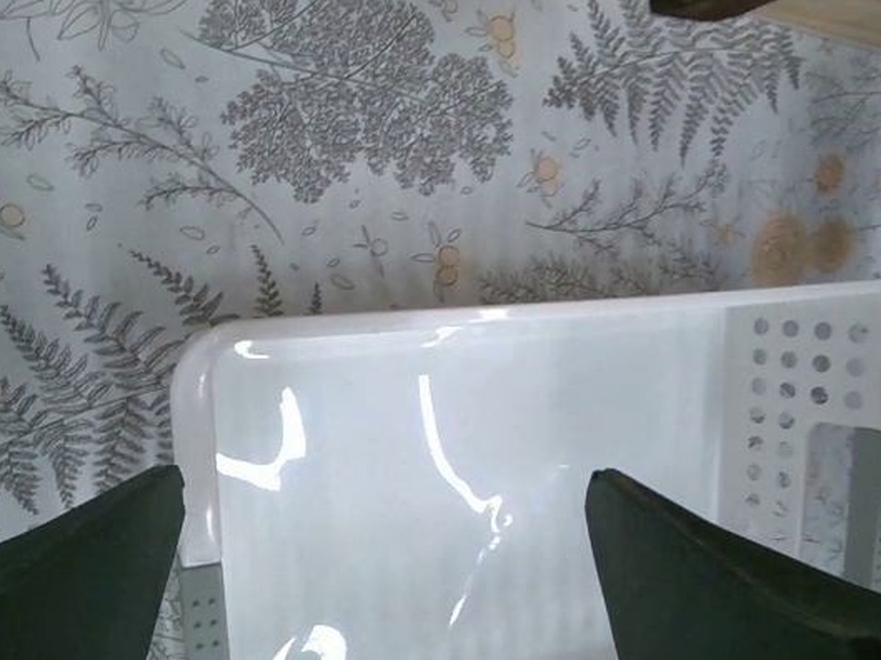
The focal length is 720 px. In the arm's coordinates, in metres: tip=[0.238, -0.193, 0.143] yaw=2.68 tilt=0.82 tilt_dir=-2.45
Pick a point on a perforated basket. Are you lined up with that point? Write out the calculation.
Perforated basket: at (395, 435)
Going straight down, the gripper lands at: (248, 395)
Error right in the picture ≈ 0.061 m
Error up in the picture ≈ -0.020 m
Picture right, in the arm's axes = (cos(yaw), sin(yaw)) = (cos(2.68), sin(2.68)) = (-0.895, 0.445)
Picture up, in the arm's axes = (-sin(yaw), cos(yaw)) = (-0.445, -0.895)
Move = error right × picture right + error up × picture up = 0.061 × (-0.895, 0.445) + (-0.020) × (-0.445, -0.895) = (-0.046, 0.045) m
Target = tip + move = (0.238, -0.193) + (-0.046, 0.045) = (0.192, -0.148) m
Length of the move = √((-0.046)² + 0.045²) = 0.064 m
Lined up (within 0.02 m)? 0.064 ≥ 0.02, so no
